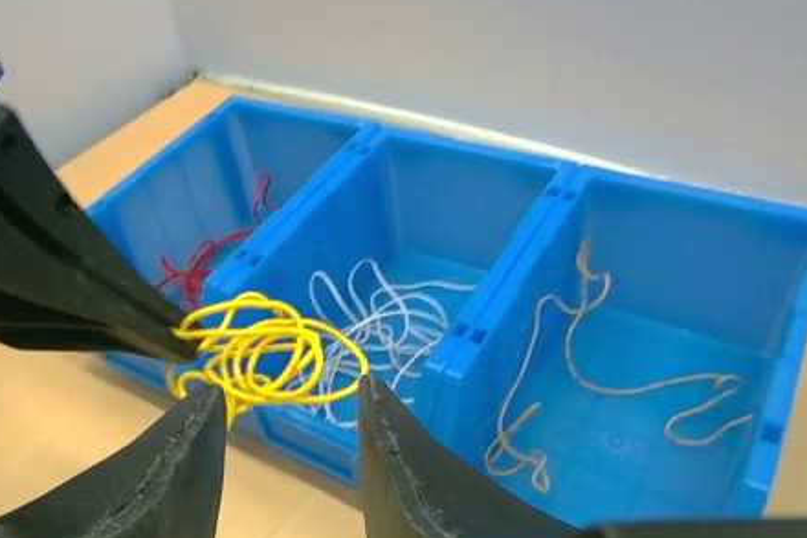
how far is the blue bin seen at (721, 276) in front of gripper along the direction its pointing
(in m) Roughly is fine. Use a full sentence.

To be level with the blue bin seen at (721, 276), the gripper must still advance 0.22 m.

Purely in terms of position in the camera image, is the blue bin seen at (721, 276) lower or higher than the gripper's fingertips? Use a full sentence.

In the camera image, the blue bin seen at (721, 276) appears higher than the gripper's fingertips.

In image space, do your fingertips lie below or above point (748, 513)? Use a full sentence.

In the picture, the fingertips are above point (748, 513).

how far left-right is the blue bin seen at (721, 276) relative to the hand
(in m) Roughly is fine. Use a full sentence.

Measured left/right from the fingertips, the blue bin seen at (721, 276) sits 0.26 m to the right.

